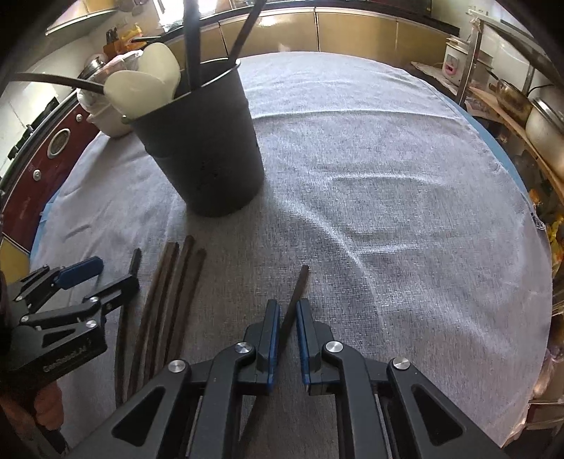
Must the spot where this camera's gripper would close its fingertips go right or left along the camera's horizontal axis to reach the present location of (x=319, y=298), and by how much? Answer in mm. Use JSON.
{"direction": "right", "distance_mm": 20}

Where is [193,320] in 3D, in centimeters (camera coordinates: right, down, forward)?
(-6.3, 4.9, 13.4)

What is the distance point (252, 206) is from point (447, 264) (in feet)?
0.514

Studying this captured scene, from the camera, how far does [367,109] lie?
21.4 cm

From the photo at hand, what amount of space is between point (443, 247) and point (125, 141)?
47.2 cm

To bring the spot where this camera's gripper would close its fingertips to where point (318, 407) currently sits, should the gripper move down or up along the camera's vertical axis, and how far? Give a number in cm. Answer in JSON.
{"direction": "down", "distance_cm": 5.7}

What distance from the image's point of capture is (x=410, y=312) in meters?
0.118

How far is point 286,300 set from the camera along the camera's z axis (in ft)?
0.435

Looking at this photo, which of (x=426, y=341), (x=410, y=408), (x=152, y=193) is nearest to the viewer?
(x=410, y=408)

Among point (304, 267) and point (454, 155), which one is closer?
point (304, 267)

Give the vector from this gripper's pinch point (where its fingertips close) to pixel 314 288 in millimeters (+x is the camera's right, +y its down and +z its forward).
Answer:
(17, -12, 4)

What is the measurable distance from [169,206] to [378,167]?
19.4 cm

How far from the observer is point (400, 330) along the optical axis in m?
0.114

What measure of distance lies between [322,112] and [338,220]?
0.153m

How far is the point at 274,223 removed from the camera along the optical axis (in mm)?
157

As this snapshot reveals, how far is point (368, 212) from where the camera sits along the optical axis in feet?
0.498

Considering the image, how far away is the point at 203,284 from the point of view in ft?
0.471

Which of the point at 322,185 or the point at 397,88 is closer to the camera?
the point at 322,185

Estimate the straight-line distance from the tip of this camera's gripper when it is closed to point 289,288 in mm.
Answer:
14

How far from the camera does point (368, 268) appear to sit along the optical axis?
134mm

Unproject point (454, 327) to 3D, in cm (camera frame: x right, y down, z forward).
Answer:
(11.4, 5.3, 10.7)

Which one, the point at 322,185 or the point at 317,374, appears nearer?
the point at 317,374

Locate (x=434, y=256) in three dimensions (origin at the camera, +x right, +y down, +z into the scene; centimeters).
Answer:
(10.8, 0.5, 13.0)

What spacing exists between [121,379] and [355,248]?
0.214m

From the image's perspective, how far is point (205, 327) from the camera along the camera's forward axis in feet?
0.428

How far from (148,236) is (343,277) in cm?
16.9

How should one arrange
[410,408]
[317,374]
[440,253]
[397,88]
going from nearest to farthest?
[410,408] < [317,374] < [440,253] < [397,88]
